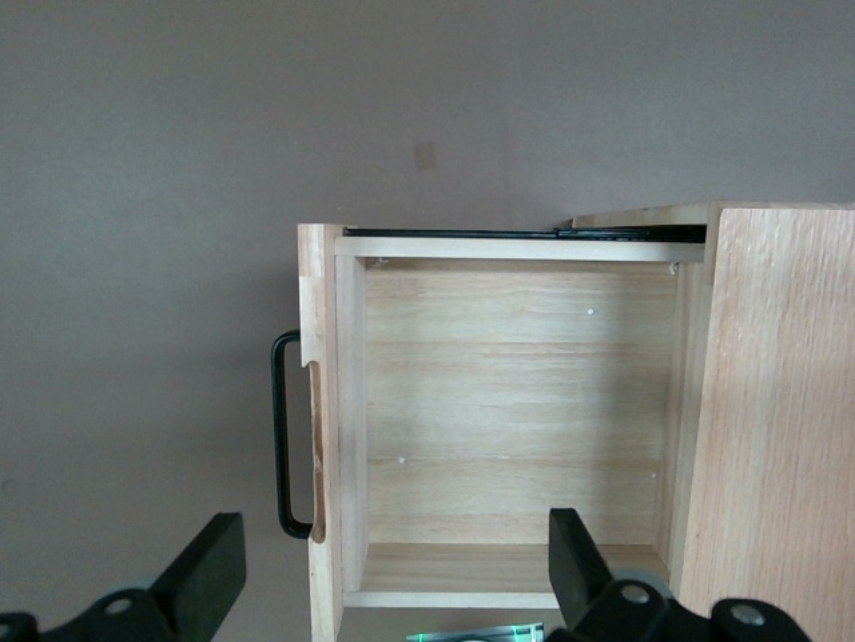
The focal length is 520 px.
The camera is 63.6 cm above the floor.
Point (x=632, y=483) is 21.2 cm above the floor.
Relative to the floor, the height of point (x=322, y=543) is 30.8 cm.
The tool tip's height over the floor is 48.4 cm.
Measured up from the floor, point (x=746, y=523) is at 32.6 cm.
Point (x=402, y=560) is 23.1 cm above the floor.
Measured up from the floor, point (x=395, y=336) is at 21.7 cm.
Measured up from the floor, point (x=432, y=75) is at 0.0 cm.
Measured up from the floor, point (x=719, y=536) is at 32.6 cm.
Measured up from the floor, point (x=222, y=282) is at 0.0 cm.
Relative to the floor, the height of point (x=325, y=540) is 30.7 cm.
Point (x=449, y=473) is 21.2 cm above the floor.
